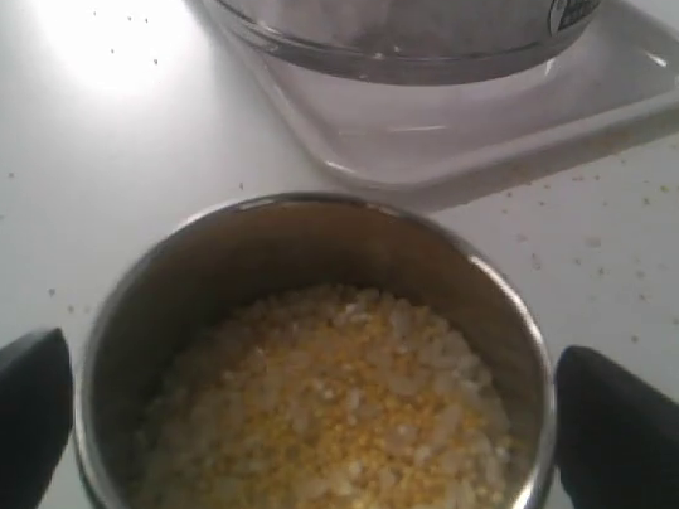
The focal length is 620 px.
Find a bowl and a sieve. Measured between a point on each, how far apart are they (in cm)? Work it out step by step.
Bowl: pixel (241, 252), depth ~ 11.7 cm
Sieve: pixel (376, 10), depth ~ 23.4 cm
Offset in the image plane ~ 9.2 cm
Depth offset = 23.4 - 11.7 = 11.7 cm
Total distance = sqrt(offset in the image plane**2 + depth offset**2) = sqrt(9.2**2 + 11.7**2) = 14.9 cm
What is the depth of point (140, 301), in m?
0.10
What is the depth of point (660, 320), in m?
0.20
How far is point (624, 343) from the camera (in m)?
0.19
